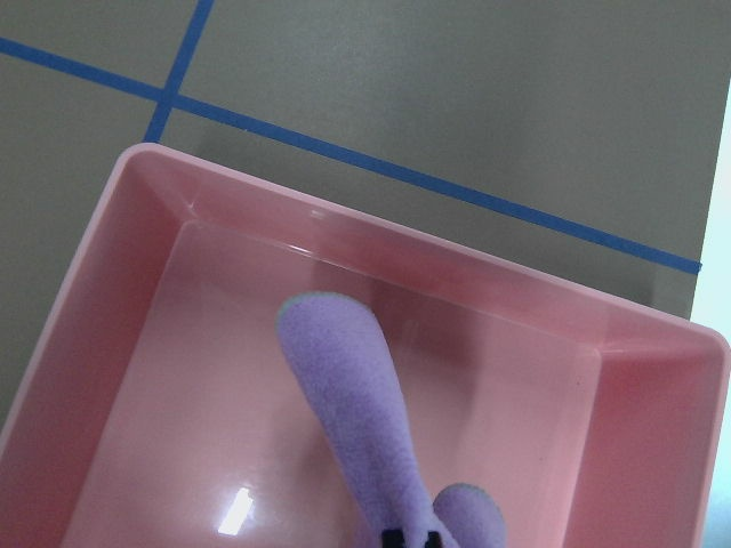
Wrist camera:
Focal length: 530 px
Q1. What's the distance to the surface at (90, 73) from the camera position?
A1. 14.1 inches

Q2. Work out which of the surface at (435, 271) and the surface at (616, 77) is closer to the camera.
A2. the surface at (435, 271)

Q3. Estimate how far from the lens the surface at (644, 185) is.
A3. 15.8 inches

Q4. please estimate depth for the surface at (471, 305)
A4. 14.3 inches

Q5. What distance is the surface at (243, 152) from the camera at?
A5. 14.3 inches

